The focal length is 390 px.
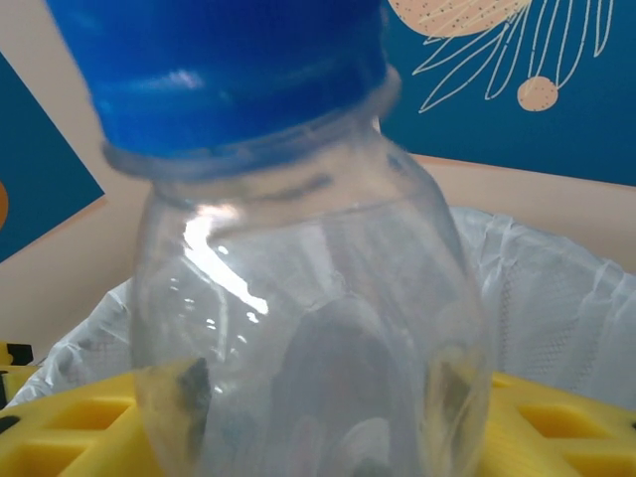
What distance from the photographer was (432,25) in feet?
1.293

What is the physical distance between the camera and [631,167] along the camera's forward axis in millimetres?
363

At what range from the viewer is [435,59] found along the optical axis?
41.5cm

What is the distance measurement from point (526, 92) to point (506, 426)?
0.402 m

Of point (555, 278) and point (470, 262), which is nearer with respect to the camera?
point (555, 278)

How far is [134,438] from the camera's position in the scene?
5.8cm

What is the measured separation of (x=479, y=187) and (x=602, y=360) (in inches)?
14.58

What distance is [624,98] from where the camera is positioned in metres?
0.333

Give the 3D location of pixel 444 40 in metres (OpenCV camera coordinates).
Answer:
(0.132, -0.203, 0.396)

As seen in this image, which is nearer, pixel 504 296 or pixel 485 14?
pixel 504 296

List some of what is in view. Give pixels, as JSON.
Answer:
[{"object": "blue-capped bottle", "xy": [298, 298]}]

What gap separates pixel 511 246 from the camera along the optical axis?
0.165 metres

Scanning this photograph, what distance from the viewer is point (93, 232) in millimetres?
672

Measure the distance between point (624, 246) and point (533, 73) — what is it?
8.39 inches

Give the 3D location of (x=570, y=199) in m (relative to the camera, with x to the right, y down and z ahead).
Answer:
(0.275, -0.042, 0.418)

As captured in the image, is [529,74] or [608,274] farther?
[529,74]

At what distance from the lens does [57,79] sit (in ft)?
1.884

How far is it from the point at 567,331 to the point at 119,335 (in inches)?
7.94
